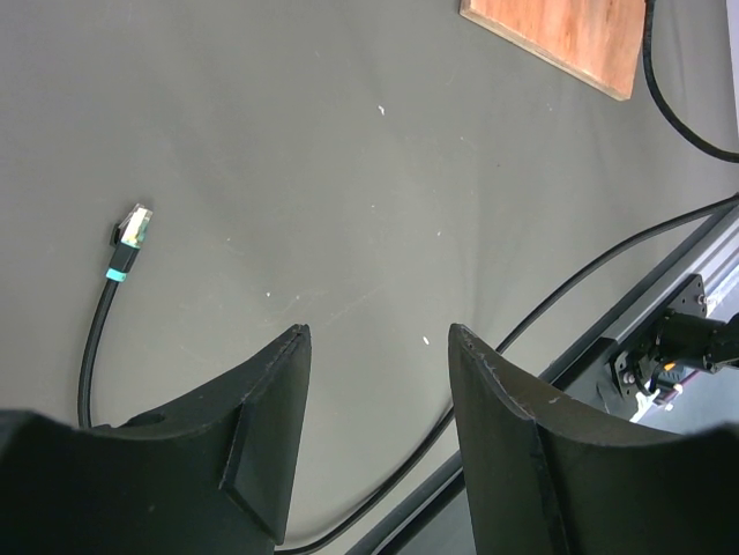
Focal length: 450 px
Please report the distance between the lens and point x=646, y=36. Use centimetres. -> The depth of point x=646, y=36 is 46.2 centimetres.
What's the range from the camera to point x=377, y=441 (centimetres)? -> The z-distance from the camera to point x=377, y=441 is 37.1 centimetres.
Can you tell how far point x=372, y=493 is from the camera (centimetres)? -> Point x=372, y=493 is at a depth of 37.7 centimetres.
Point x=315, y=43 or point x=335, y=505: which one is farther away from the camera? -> In terms of distance to the camera, between point x=315, y=43 and point x=335, y=505 the larger belongs to point x=335, y=505.
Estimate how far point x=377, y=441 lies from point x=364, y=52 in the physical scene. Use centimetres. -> Measured in 3D, the distance from point x=364, y=52 to point x=377, y=441 is 29.7 centimetres.
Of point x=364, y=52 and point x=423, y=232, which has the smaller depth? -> Between point x=364, y=52 and point x=423, y=232, the lens is nearest to point x=364, y=52.
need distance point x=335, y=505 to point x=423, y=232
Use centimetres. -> The estimated distance from point x=423, y=232 to point x=335, y=505 is 23.0 centimetres.
